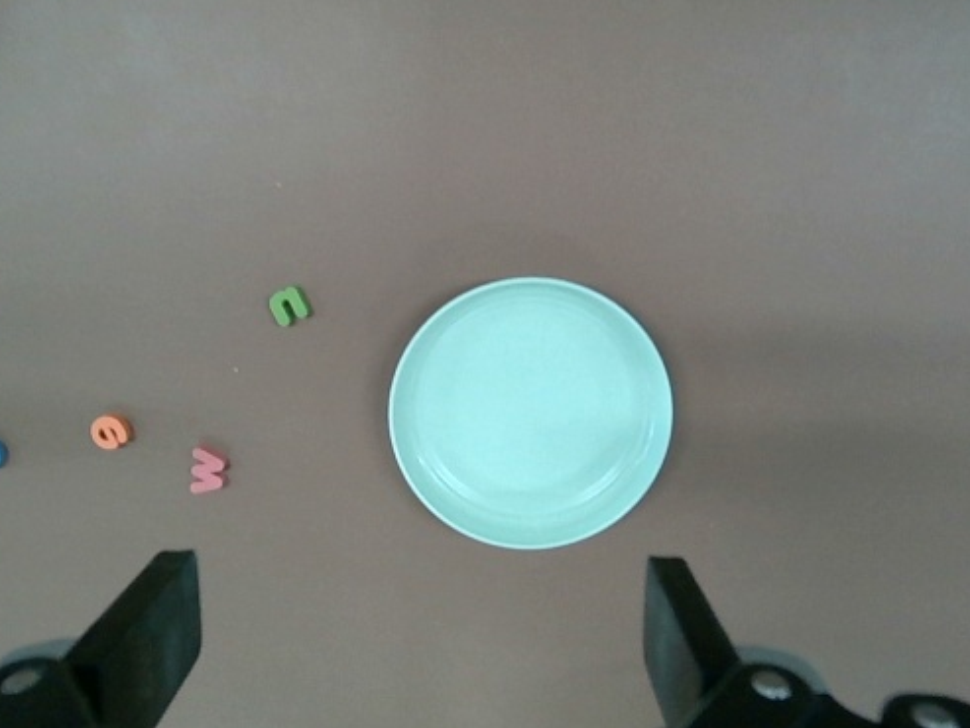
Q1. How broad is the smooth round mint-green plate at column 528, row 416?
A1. 7.8 in, roughly.

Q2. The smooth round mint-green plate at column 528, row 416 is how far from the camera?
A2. Estimated at 21.8 in.

